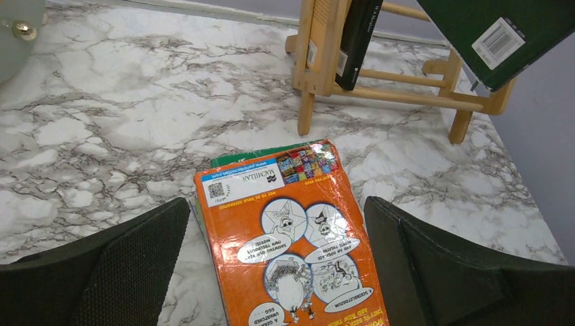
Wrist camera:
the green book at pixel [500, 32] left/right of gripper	Right.
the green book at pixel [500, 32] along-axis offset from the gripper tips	18 centimetres.
